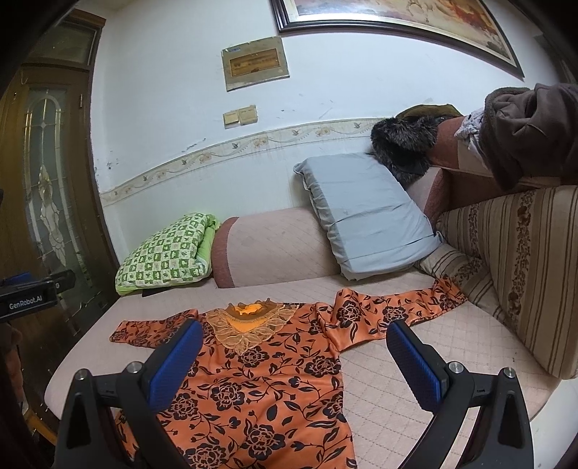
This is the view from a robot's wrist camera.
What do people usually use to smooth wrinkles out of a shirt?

A clothes iron

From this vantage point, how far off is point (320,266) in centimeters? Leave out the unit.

79.7

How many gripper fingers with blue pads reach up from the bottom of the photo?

Two gripper fingers with blue pads are visible.

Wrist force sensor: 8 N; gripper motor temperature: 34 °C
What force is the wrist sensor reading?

The wrist force sensor reads 8 N.

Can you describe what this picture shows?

An orange floral garment is spread out on a beige sofa with pillows and piled clothes around it, seen from above a gripper in a room with pale walls.

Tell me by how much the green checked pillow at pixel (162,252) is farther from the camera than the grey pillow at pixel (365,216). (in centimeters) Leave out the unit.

10.7

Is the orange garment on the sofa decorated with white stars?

No, the orange garment is decorated with dark flowers and leaves.

